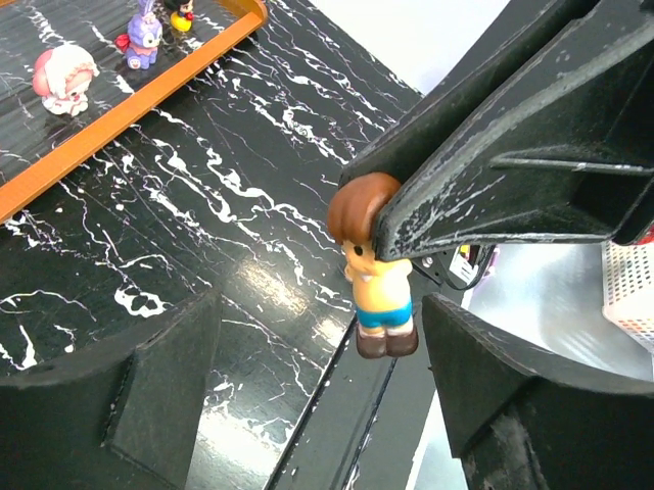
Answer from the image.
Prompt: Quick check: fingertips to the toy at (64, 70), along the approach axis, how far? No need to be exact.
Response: 25 centimeters

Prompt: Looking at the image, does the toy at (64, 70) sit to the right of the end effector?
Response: No

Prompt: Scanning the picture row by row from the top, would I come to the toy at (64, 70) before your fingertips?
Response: Yes

